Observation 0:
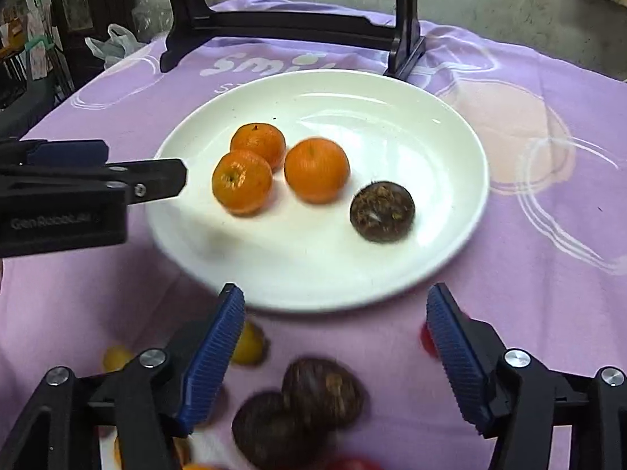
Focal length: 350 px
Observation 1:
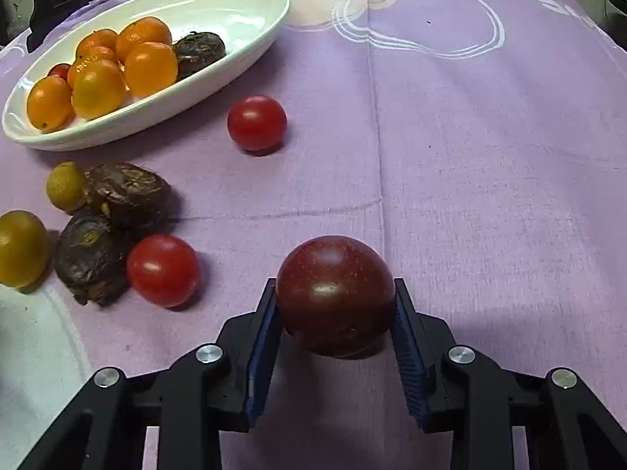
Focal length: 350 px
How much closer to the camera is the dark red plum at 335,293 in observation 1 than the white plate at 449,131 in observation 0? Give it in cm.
18.0 cm
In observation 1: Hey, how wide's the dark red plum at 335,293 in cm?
3.5 cm
